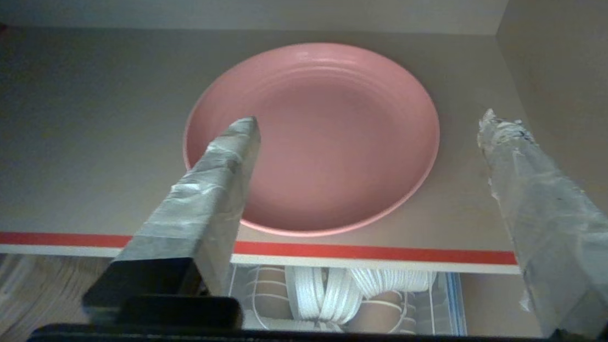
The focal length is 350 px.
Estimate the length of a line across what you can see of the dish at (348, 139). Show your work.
True span ≈ 20.1 cm
Opposite edges: (184, 139), (439, 139)
Span in pixels = 439 − 184 = 255 px
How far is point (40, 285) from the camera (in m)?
0.352
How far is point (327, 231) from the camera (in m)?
0.228
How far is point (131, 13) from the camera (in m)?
0.398
